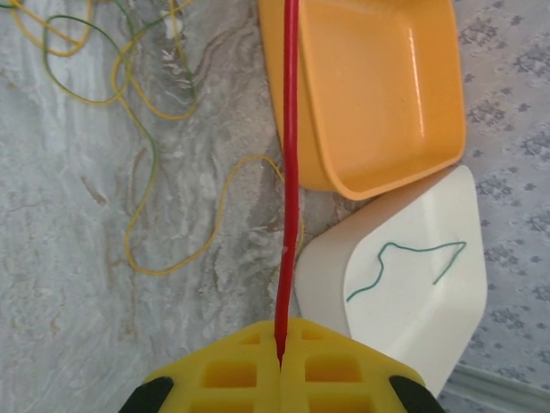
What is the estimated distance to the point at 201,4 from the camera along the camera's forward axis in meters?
0.30

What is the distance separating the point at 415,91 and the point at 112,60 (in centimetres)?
45.7

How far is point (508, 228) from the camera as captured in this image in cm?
54.5

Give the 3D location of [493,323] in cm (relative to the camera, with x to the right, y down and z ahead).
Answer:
(38.5, 20.6, 60.8)

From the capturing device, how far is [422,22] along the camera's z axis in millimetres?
514

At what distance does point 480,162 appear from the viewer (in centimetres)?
54.5

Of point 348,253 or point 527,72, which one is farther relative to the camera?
point 527,72

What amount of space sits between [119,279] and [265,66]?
9.37 inches

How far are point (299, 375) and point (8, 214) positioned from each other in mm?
218

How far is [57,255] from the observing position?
0.22 metres

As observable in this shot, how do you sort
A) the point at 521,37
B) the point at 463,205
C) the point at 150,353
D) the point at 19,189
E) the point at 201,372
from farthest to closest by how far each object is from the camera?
1. the point at 463,205
2. the point at 521,37
3. the point at 150,353
4. the point at 19,189
5. the point at 201,372

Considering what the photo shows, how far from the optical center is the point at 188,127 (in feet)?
0.95

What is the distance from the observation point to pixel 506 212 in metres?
0.54

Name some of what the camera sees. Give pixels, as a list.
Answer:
- red cable (291, 169)

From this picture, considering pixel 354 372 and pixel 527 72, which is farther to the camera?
pixel 527 72

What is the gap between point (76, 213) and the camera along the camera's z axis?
9.09 inches

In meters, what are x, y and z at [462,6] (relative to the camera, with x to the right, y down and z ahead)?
(0.273, -0.291, 0.500)

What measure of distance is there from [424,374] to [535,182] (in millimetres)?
319
